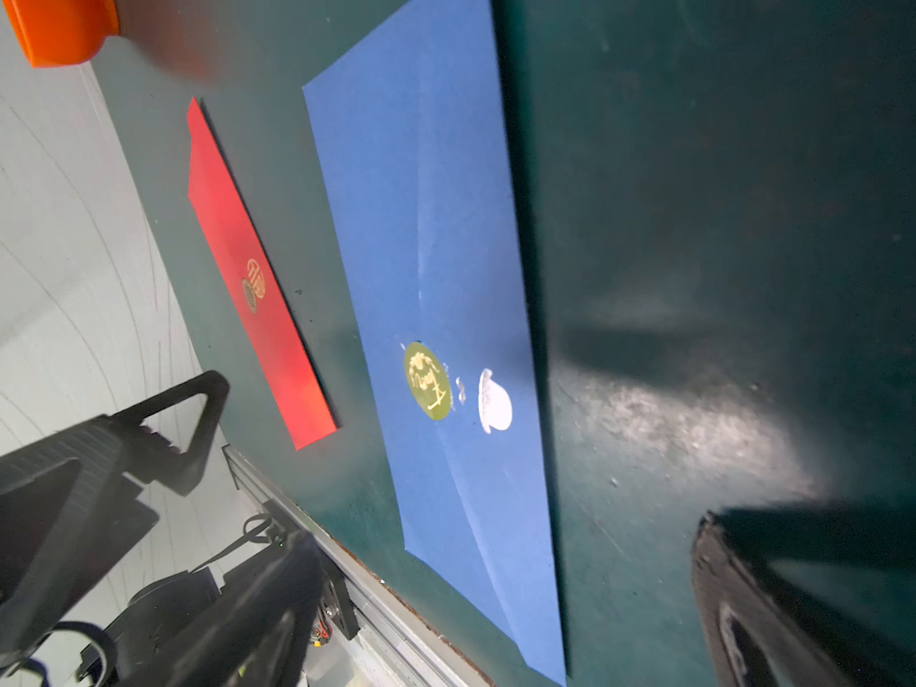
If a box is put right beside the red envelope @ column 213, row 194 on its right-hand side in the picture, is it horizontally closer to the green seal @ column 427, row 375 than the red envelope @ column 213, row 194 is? Yes.
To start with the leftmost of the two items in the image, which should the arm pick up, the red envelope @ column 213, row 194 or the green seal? The red envelope.
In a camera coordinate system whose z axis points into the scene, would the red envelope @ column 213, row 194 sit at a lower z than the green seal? No.
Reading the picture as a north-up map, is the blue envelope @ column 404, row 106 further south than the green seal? No.
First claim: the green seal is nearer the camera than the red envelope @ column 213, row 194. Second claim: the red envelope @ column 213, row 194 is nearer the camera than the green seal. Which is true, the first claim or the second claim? The first claim.
